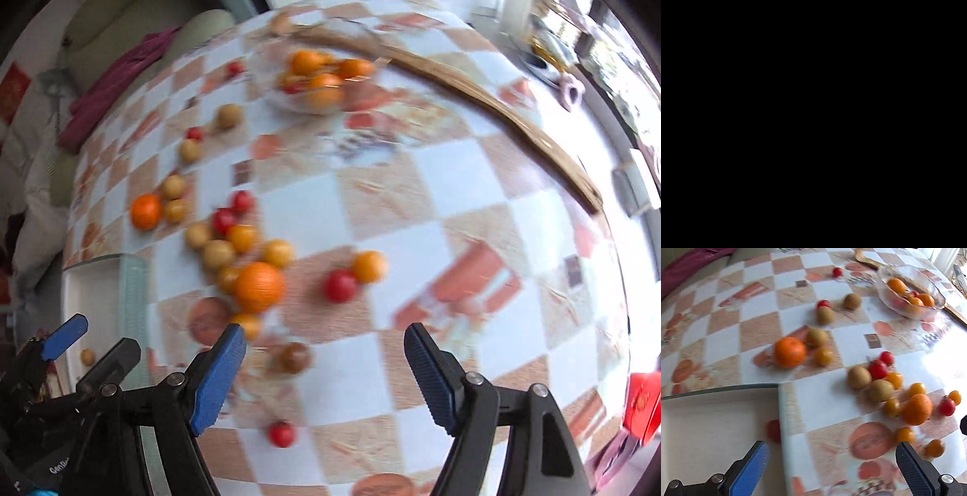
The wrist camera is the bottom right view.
<question>Out of the round red tomato seen at (773,430) and the checkered table seen at (928,360), which is closer in?</question>
<answer>The round red tomato</answer>
<question>Out of point (932,432) and point (827,302), which is closer in?</question>
<answer>Point (932,432)</answer>
<question>Out of point (717,396) and point (844,363), which is closer in?</question>
<answer>Point (717,396)</answer>
<question>Out of the shallow white tray seen at (690,399) and point (796,483), which is closer in?</question>
<answer>Point (796,483)</answer>
